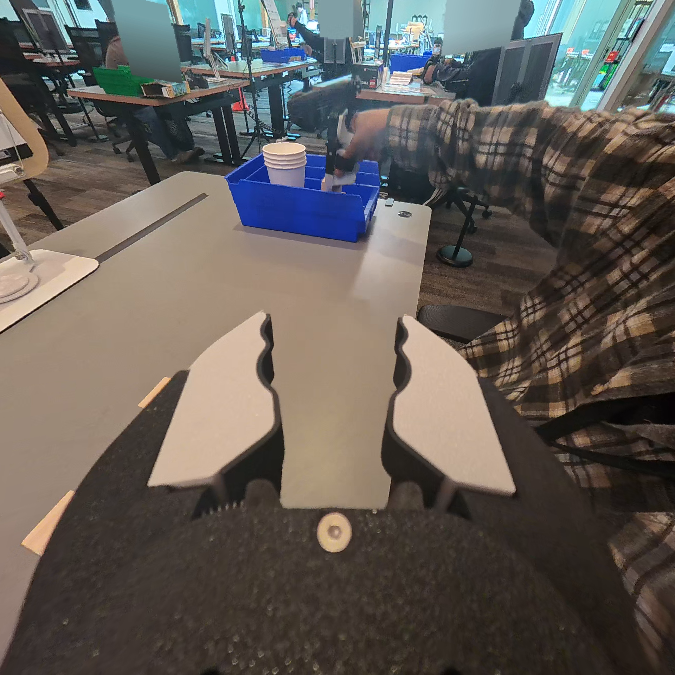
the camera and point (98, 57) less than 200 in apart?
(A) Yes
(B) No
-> A
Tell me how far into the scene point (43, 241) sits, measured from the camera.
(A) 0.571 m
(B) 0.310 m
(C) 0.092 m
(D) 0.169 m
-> A
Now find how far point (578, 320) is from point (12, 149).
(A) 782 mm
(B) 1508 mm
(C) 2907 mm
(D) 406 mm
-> A
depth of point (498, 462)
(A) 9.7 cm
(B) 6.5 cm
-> B
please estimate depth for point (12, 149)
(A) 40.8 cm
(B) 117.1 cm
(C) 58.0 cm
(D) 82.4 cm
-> A
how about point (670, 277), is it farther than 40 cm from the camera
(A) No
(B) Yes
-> A
